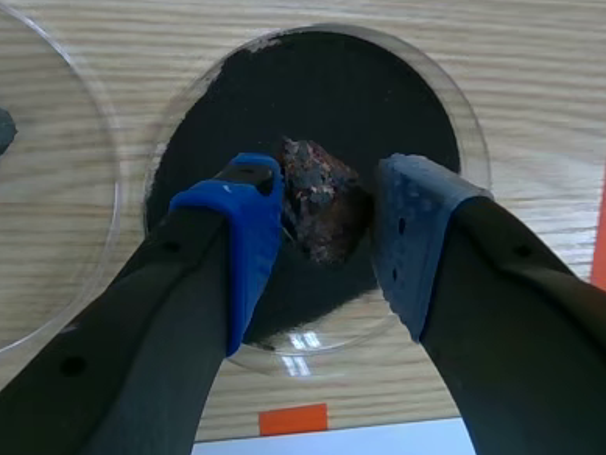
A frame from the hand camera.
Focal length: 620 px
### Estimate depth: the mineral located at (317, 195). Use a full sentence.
The mineral located at (317, 195) sits 14.7 centimeters from the camera.

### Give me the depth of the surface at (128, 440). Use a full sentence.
The estimated depth of the surface at (128, 440) from the camera is 7.7 centimeters.

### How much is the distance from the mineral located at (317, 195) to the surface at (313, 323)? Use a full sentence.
As the crow flies, the mineral located at (317, 195) to the surface at (313, 323) is 4.4 centimeters.

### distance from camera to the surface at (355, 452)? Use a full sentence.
The surface at (355, 452) sits 18.8 centimeters from the camera.

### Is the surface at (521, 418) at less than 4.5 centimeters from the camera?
no

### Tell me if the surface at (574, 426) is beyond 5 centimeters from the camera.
yes

